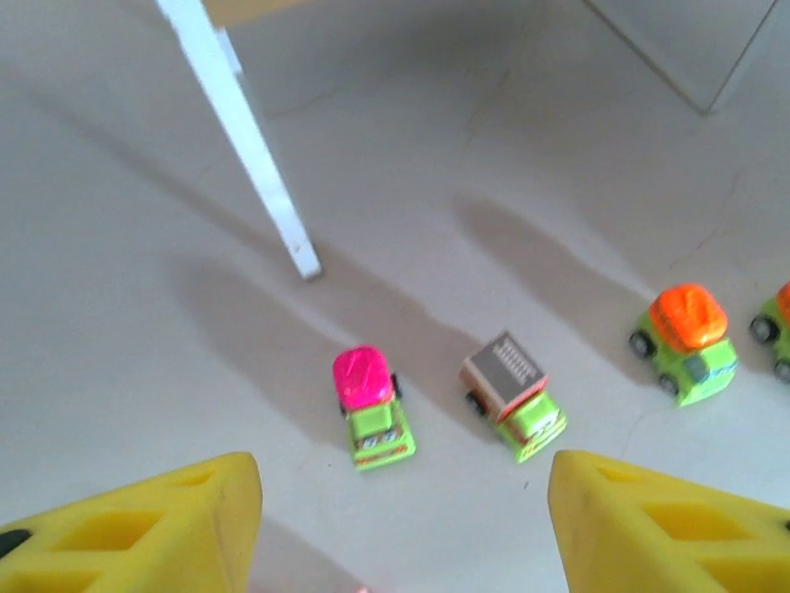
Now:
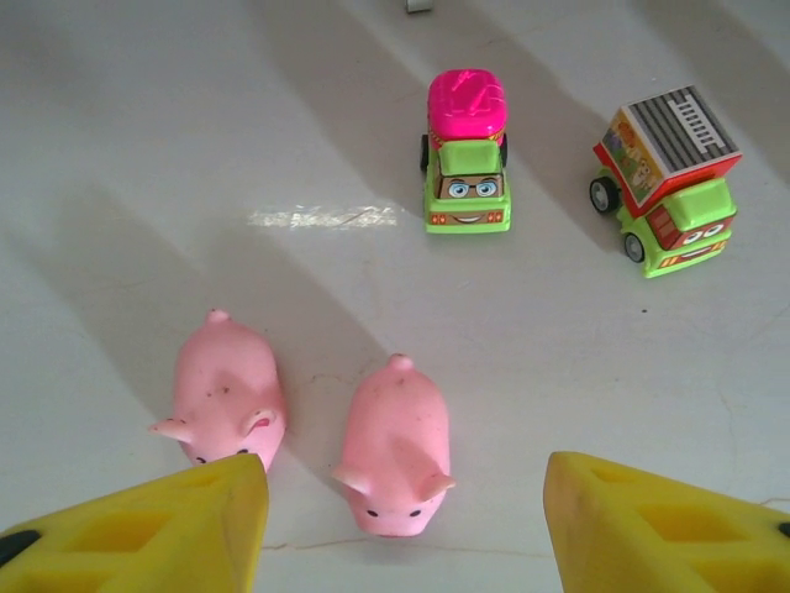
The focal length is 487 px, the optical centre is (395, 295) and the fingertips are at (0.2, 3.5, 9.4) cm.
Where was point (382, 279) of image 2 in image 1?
[333, 514]
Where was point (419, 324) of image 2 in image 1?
[368, 544]
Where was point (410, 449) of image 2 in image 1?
out of view
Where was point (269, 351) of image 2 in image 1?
out of view
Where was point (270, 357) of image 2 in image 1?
out of view
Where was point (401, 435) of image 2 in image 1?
out of view
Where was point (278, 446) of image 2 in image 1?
out of view
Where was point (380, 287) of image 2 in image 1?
[334, 521]
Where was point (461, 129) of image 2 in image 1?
[360, 401]
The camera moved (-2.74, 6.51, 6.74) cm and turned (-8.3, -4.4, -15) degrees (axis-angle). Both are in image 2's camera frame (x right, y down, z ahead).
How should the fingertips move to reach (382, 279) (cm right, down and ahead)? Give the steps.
In image 1: (333, 514)
Lens distortion: small
With the camera's turn undone = (333, 514) rotated by (8.3, 4.4, 15) degrees = (330, 416)
Parallax in y = 416 − 279 = 137 px
Pixels from centre = 416 − 295 = 121 px
Depth = (focal length × move down − pixels from centre × move ahead) ÷ parallax = (487 × 6.51 − 121 × 6.74) ÷ 137 = (3170.37 − 815.54) ÷ 137 = 2354.83 ÷ 137 = 17.2 cm
Right of the camera = (x − centre x) × depth ÷ focal length = (382 − 395) × 17.2 ÷ 487 = -0.5 cm
Down from the camera = (y − centre y) × depth ÷ focal length = (279 − 295) × 17.2 ÷ 487 = -0.6 cm
Offset = (right, down, depth) − fingertips = (-0.5, -0.6, 17.2) − (0.2, 3.5, 9.4) = (-0.7, -4.1, 7.8) cm
If I closed now, would that point be between the fingertips? no
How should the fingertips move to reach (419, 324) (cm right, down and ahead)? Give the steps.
In image 1: (368, 544)
Lens distortion: small
With the camera's turn undone = (368, 544) rotated by (8.3, 4.4, 15) degrees = (355, 451)
Parallax in y = 451 − 324 = 127 px
Pixels from centre = 451 − 295 = 156 px
Depth = (focal length × move down − pixels from centre × move ahead) ÷ parallax = (487 × 6.51 − 156 × 6.74) ÷ 127 = (3170.37 − 1051.44) ÷ 127 = 2118.93 ÷ 127 = 16.7 cm
Right of the camera = (x − centre x) × depth ÷ focal length = (419 − 395) × 16.7 ÷ 487 = 0.8 cm
Down from the camera = (y − centre y) × depth ÷ focal length = (324 − 295) × 16.7 ÷ 487 = 1.0 cm
Offset = (right, down, depth) − fingertips = (0.8, 1.0, 16.7) − (0.2, 3.5, 9.4) = (0.6, -2.5, 7.3) cm
If I closed now, would that point be between the fingertips? no
